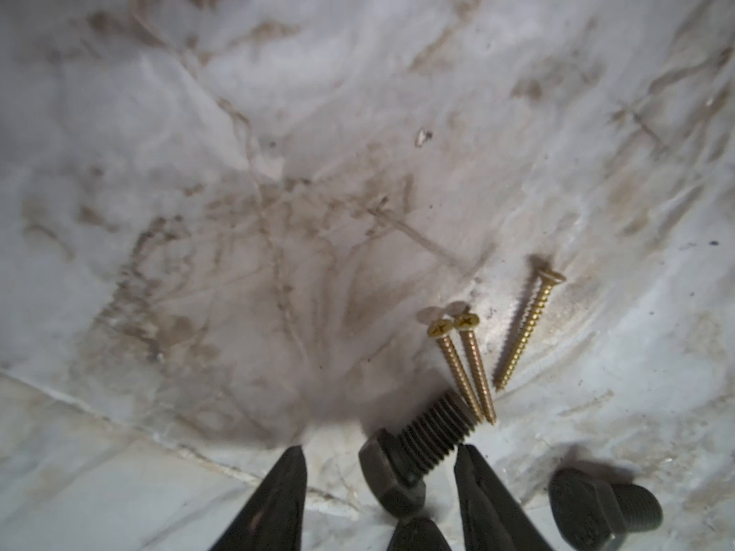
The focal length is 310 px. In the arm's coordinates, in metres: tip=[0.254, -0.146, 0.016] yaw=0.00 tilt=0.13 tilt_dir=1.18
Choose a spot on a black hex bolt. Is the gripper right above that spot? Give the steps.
Black hex bolt: at (396, 460)
Spot straight below the gripper: (380, 468)
Offset right in the image ≈ 0.004 m
Offset up in the image ≈ 0.007 m
Image right, in the arm's axes = (cos(yaw), sin(yaw)) = (cos(0.00), sin(0.00)) = (1.000, 0.000)
Image up, in the arm's axes = (-sin(yaw), cos(yaw)) = (0.000, 1.000)
Move = offset right × image right + offset up × image up = 0.004 × (1.000, 0.000) + 0.007 × (0.000, 1.000) = (0.004, 0.007) m
New position = tip + move = (0.254, -0.146) + (0.004, 0.007) = (0.258, -0.139) m
Distance to move = √(0.004² + 0.007²) = 0.008 m
Lined up (within 0.02 m)? 0.008 < 0.02, so yes
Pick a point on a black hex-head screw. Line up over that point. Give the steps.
Black hex-head screw: at (601, 511)
Spot straight below the gripper: (380, 468)
Offset right in the image ≈ 0.069 m
Offset up in the image ≈ -0.014 m
Image right, in the arm's axes = (cos(yaw), sin(yaw)) = (cos(0.00), sin(0.00)) = (1.000, 0.000)
Image up, in the arm's axes = (-sin(yaw), cos(yaw)) = (0.000, 1.000)
Move = offset right × image right + offset up × image up = 0.069 × (1.000, 0.000) + (-0.014) × (0.000, 1.000) = (0.069, -0.014) m
New position = tip + move = (0.254, -0.146) + (0.069, -0.014) = (0.323, -0.160) m
Distance to move = √(0.069² + (-0.014)²) = 0.070 m
Lined up before the move (within 0.02 m)? 0.070 ≥ 0.02, so no
